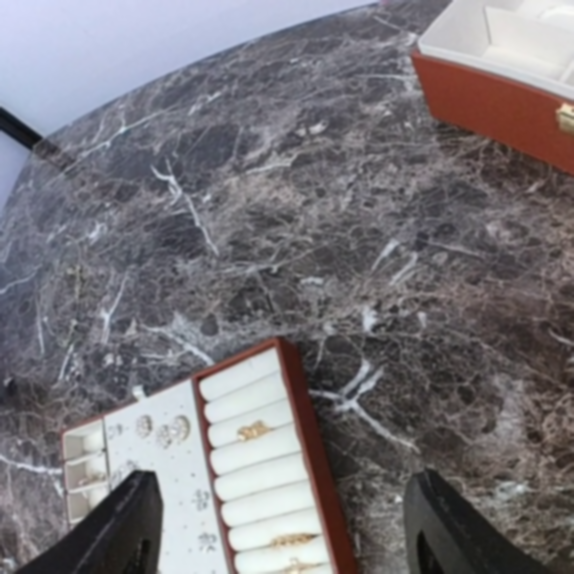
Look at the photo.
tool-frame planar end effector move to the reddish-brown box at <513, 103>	125 mm to the right, 92 mm up
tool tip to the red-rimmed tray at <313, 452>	113 mm
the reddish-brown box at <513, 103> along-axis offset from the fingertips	151 mm
